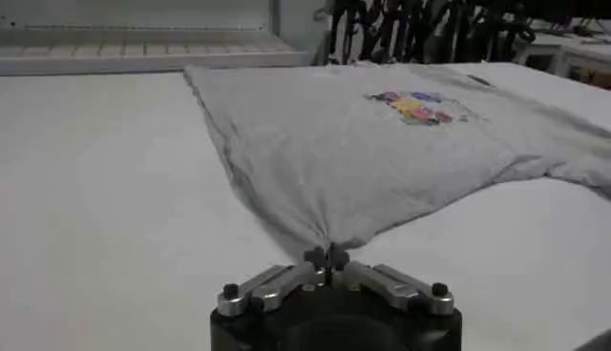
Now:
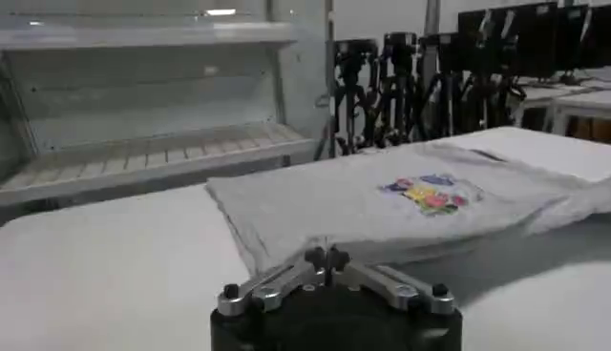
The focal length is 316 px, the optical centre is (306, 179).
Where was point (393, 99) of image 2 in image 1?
[397, 21]
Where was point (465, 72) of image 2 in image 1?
[477, 8]
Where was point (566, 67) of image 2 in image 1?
[585, 14]
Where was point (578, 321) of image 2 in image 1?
[531, 219]
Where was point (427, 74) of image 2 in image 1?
[436, 2]
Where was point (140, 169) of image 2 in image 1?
[115, 58]
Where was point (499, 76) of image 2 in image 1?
[512, 16]
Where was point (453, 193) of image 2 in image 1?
[439, 109]
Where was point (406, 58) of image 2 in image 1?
out of view
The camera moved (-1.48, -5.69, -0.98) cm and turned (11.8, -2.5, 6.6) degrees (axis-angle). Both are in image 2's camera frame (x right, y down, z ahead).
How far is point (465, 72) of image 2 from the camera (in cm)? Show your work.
Same point in image 1: (477, 8)
Lens distortion: small
Without the rotation = (477, 8) rotated by (-11.8, 2.5, -6.6) degrees = (463, 64)
Shift in y = 64 − 72 = -8 px, too small to triangulate
Depth by eye ≈ 143.4 cm
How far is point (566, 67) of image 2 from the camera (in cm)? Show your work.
Same point in image 1: (585, 14)
Lens distortion: small
Without the rotation = (585, 14) rotated by (-11.8, 2.5, -6.6) degrees = (567, 56)
Shift in y = 56 − 67 = -11 px
Pixels from centre = 56 − 179 = -123 px
Depth = (focal length × move down − pixels from centre × move ahead) ÷ shift = (316 × (-5.69) − (-123) × (-0.98)) ÷ (-11) = (-1798.04 − 120.54) ÷ (-11) = -1918.58 ÷ (-11) = 174.4 cm
